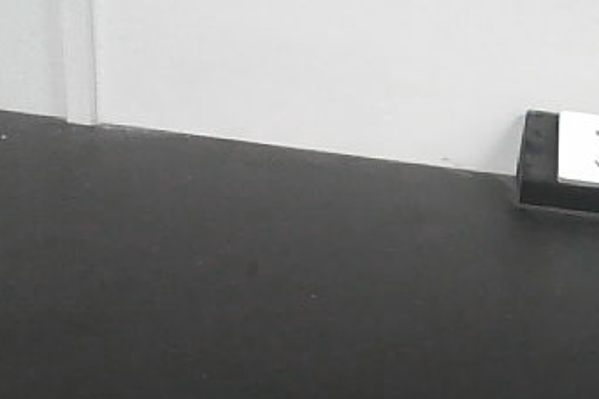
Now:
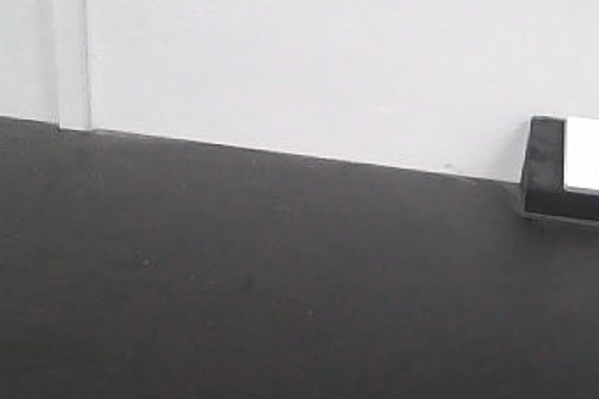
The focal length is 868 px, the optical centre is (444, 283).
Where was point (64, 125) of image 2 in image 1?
[71, 120]
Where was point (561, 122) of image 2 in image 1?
[554, 116]
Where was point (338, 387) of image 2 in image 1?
[340, 365]
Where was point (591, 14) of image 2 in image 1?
[584, 12]
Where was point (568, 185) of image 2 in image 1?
[561, 177]
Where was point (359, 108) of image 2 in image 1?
[358, 102]
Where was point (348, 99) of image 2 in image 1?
[348, 94]
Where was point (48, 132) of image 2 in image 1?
[56, 127]
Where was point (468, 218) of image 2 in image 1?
[465, 209]
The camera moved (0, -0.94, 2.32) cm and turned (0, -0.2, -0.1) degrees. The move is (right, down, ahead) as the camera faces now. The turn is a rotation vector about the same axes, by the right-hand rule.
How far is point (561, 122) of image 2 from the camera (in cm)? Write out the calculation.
In image 1: (554, 116)
Lens distortion: small
With the camera's turn undone = (554, 116) rotated by (0, 0.2, 0.1) degrees = (557, 116)
Disparity in y = 116 − 122 = -6 px, too small to triangulate
Estimated depth ≈ 81.8 cm
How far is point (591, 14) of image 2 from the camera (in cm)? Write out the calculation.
In image 1: (584, 12)
Lens distortion: small
With the camera's turn undone = (584, 12) rotated by (0, 0.2, 0.1) degrees = (588, 12)
Disparity in x = 588 − 591 = -3 px, too small to triangulate
Estimated depth ≈ 78.6 cm
